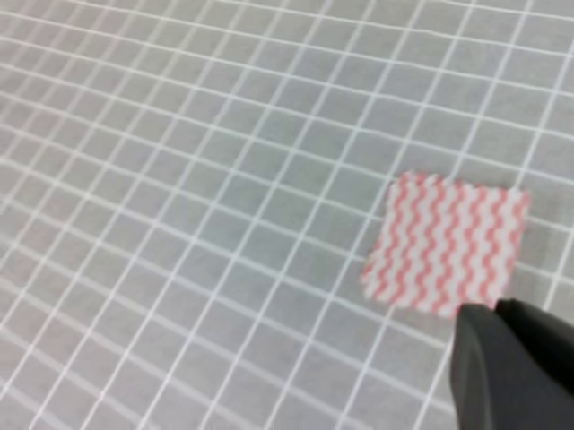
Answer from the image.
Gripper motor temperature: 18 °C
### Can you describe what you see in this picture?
A red-and-white cloth with a zigzag pattern lies on a grey tiled surface with pale lines, and a dark object shows in the lower right corner.

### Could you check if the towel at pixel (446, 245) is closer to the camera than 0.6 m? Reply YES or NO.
YES.

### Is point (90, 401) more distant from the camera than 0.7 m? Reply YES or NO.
NO.

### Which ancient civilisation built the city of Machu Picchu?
Machu Picchu was built by the Inca.

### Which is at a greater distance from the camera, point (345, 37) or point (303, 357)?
Point (345, 37).

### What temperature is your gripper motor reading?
18 °C

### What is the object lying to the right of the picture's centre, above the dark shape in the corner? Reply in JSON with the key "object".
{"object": "patterned cloth"}

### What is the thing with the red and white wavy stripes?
It is a small piece of cloth lying flat.

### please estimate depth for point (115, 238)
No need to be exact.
0.52 m.

